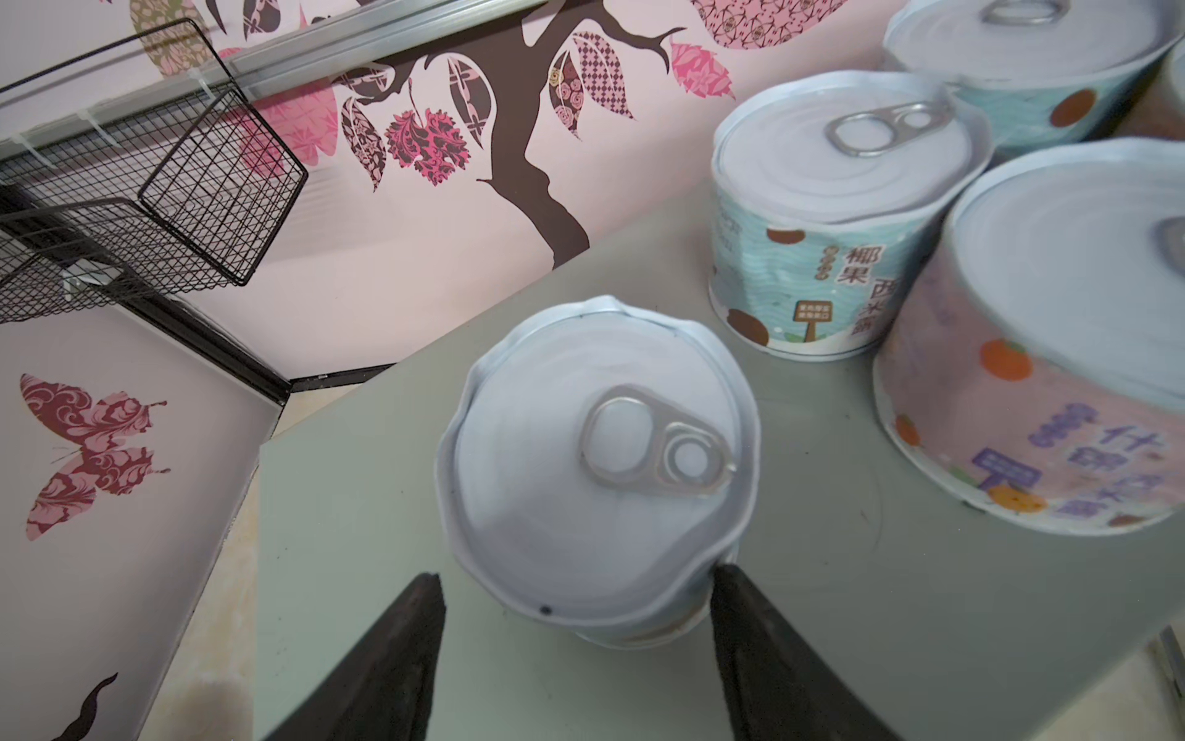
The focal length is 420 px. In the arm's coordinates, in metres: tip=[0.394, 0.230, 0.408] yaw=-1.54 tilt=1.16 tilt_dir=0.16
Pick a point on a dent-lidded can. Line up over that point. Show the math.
Dent-lidded can: at (845, 158)
Where the gripper would land: (610, 618)
Error right in the picture ≈ 0.092 m
Error up in the picture ≈ 0.101 m
Picture right, in the arm's axes = (cos(yaw), sin(yaw)) = (cos(-1.54), sin(-1.54)) = (0.031, -1.000)
Picture up, in the arm's axes = (-sin(yaw), cos(yaw)) = (1.000, 0.031)
Move = error right × picture right + error up × picture up = 0.092 × (0.031, -1.000) + 0.101 × (1.000, 0.031) = (0.104, -0.089) m
Target = tip + move = (0.394, 0.230) + (0.104, -0.089) = (0.498, 0.141) m
Distance to move = √(0.104² + (-0.089)²) = 0.137 m
Lined up before the move (within 0.02 m)? 0.137 ≥ 0.02, so no
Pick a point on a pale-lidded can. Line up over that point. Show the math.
Pale-lidded can: at (1047, 63)
Where the gripper would land: (610, 618)
Error right in the picture ≈ 0.156 m
Error up in the picture ≈ 0.122 m
Picture right, in the arm's axes = (cos(yaw), sin(yaw)) = (cos(-1.54), sin(-1.54)) = (0.031, -1.000)
Picture up, in the arm's axes = (-sin(yaw), cos(yaw)) = (1.000, 0.031)
Move = error right × picture right + error up × picture up = 0.156 × (0.031, -1.000) + 0.122 × (1.000, 0.031) = (0.127, -0.152) m
Target = tip + move = (0.394, 0.230) + (0.127, -0.152) = (0.521, 0.078) m
Distance to move = √(0.127² + (-0.152)²) = 0.198 m
Lined up before the move (within 0.02 m)? 0.198 ≥ 0.02, so no
